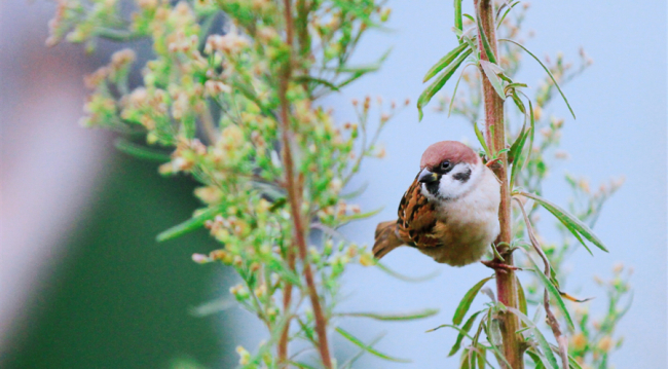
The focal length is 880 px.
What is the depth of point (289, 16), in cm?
33.2
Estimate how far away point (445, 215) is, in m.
0.543
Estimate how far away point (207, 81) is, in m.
0.358
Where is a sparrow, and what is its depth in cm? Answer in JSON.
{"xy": [446, 208], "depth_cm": 54.4}
